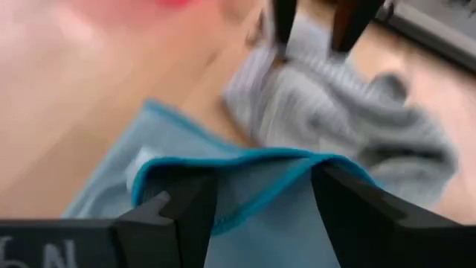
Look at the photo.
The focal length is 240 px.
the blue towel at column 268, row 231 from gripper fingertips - 6.1 cm
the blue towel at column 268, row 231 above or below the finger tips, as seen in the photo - below
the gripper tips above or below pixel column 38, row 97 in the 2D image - below
